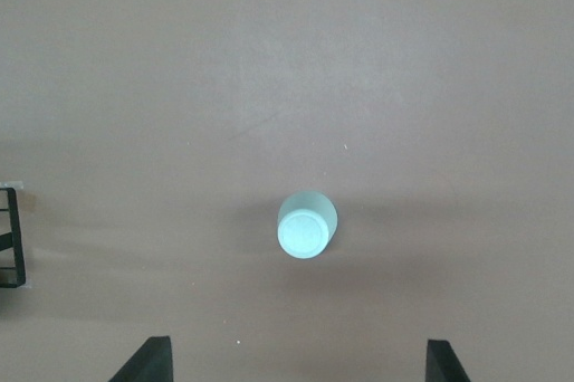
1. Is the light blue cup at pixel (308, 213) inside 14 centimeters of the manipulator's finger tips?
no
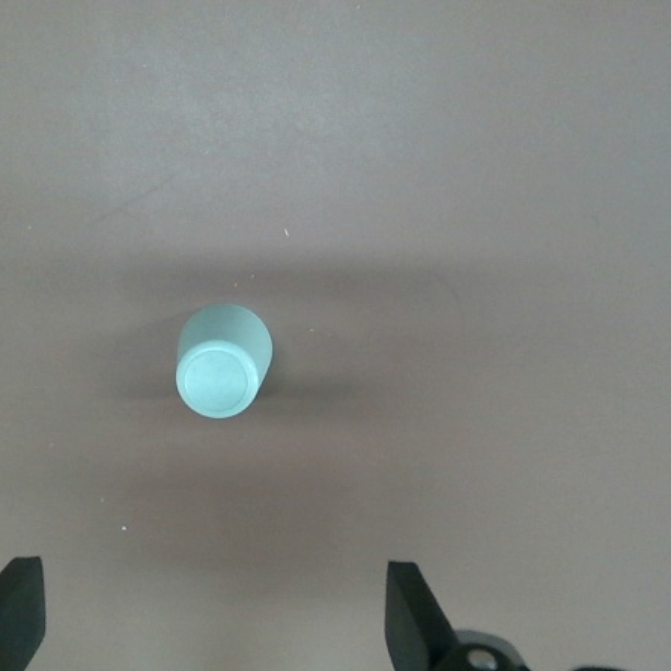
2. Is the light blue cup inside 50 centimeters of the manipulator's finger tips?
yes
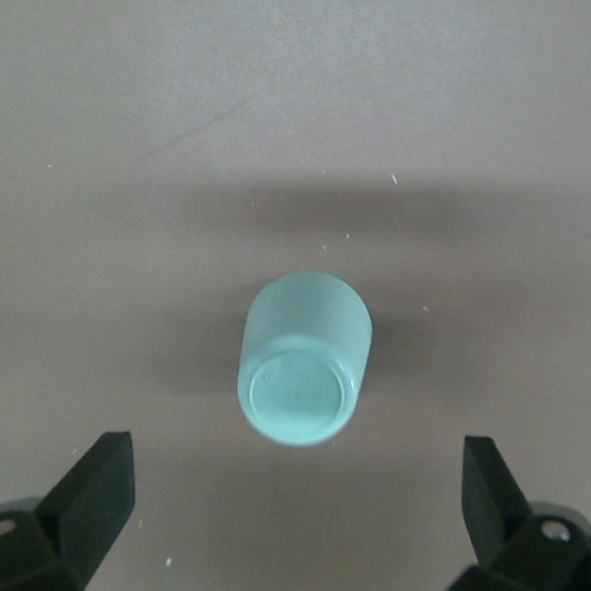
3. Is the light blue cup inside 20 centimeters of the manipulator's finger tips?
yes
